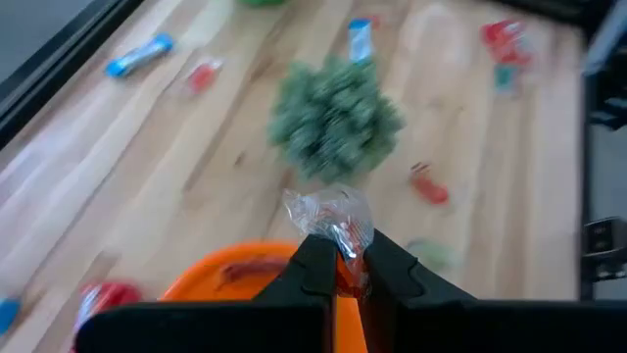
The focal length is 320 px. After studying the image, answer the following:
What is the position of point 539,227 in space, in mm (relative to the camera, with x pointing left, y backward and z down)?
(-291, -410, 63)

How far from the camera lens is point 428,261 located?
380 mm

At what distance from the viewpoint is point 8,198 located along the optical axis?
369 millimetres

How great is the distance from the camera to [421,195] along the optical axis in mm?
414

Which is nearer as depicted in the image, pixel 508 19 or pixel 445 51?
pixel 445 51

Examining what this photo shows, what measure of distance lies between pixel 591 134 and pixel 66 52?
2.562 ft

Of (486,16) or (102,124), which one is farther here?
(486,16)

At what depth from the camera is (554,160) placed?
45.5 cm

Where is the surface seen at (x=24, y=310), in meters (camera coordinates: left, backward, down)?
(0.300, -0.324, 0.135)

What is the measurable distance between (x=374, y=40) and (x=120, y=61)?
38.7 cm

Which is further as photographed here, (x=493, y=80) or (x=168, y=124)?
(x=493, y=80)

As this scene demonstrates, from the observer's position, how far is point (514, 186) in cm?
43.2

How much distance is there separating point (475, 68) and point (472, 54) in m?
0.030

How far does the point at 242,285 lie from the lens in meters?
0.289

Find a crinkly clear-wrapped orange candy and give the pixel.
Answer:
(333,218)

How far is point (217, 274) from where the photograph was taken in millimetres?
247

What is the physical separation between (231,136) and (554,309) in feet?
1.387

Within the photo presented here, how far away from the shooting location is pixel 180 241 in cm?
36.6
